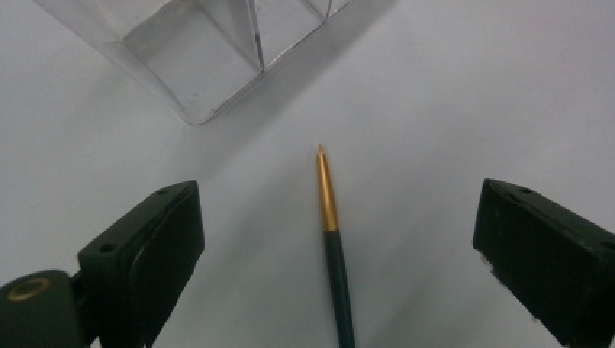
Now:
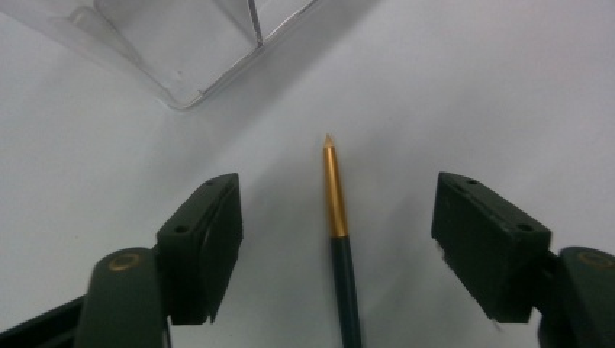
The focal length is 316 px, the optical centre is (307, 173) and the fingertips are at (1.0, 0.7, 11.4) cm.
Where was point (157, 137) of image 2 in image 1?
[174, 148]
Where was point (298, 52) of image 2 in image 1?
[294, 78]
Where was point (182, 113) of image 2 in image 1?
[196, 128]
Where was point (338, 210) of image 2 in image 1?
[330, 208]
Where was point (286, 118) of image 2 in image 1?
[285, 131]
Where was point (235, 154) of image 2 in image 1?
[242, 162]
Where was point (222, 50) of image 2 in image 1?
[230, 76]
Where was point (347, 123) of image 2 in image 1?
[336, 135]
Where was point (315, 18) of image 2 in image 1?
[308, 50]
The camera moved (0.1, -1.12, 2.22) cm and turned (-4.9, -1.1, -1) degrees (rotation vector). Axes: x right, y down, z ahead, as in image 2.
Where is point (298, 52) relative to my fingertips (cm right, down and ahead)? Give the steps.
Match in image 1: (294, 78)
Lens distortion: small
With the camera's turn undone = (294, 78) rotated by (4.9, 1.1, 1) degrees = (302, 48)
Shift in x = 302 - 298 = 4 px, too small to triangulate
Depth ≈ 13.0 cm
Right of the camera = (x - centre x) · depth / focal length = (298 - 307) · 13.0 / 316 = -0.4 cm
Down from the camera = (y - centre y) · depth / focal length = (52 - 173) · 13.0 / 316 = -5.0 cm
From the fingertips = (right, down, depth) - fingertips = (-0.4, -5.0, 13.0) - (1.0, 0.7, 11.4) = (-1.4, -5.7, 1.6) cm
Between the fingers? no
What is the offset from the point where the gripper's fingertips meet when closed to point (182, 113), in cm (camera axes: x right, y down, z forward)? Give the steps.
Match in image 1: (196, 128)
Lens distortion: small
With the camera's turn undone = (196, 128) rotated by (4.9, 1.1, 1) degrees = (202, 98)
Shift in x = 202 - 182 = 20 px
Pixels from centre = 202 - 307 = -105 px
Depth = (focal length · move right - pixels from centre · move ahead) / shift = (316 · 0.1 - (-105) · 2.22) / 20 = (31.6 - (-233.1)) / 20 = 264.7 / 20 = 13.2 cm
Right of the camera = (x - centre x) · depth / focal length = (182 - 307) · 13.2 / 316 = -5.2 cm
Down from the camera = (y - centre y) · depth / focal length = (113 - 173) · 13.2 / 316 = -2.5 cm
From the fingertips = (right, down, depth) - fingertips = (-5.2, -2.5, 13.2) - (1.0, 0.7, 11.4) = (-6.2, -3.2, 1.8) cm
Between the fingers? no
